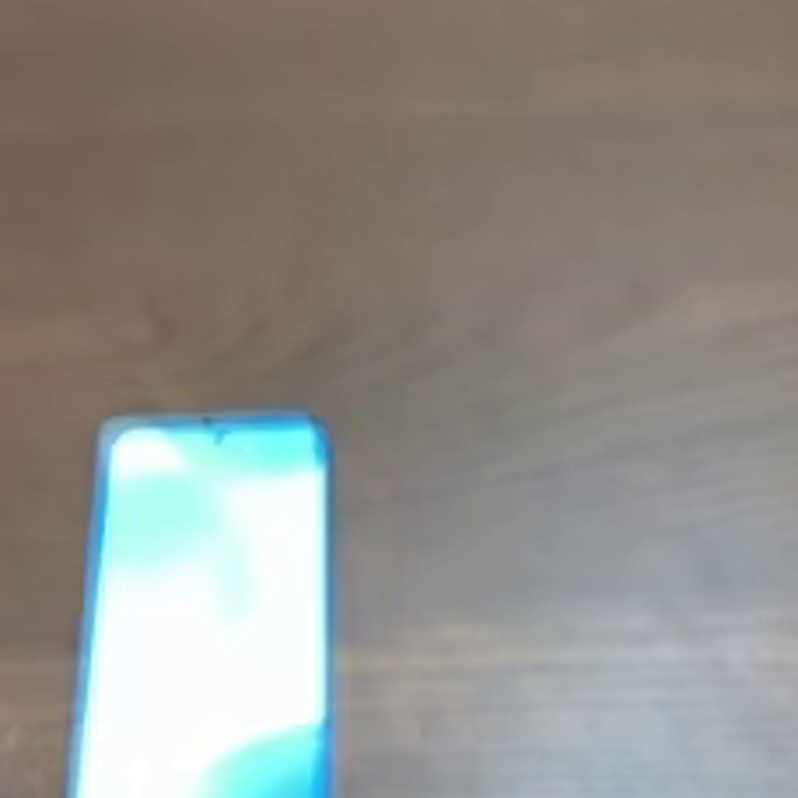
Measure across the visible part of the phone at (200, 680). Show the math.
True size ≈ 7.7 cm
Opposite edges: (82, 680), (330, 680)
Apparent size = 330 − 82 = 248 px
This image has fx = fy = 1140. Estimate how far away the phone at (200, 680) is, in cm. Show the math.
Depth = focal length × true size ÷ apparent size = 1140 × 7.7 ÷ 248 = 35.4 cm
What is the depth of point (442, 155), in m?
0.46
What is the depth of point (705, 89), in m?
0.49
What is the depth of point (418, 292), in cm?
43.1
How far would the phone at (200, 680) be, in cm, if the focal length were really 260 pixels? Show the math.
Depth = focal length × true size ÷ apparent size = 260 × 7.7 ÷ 248 = 8.1 cm
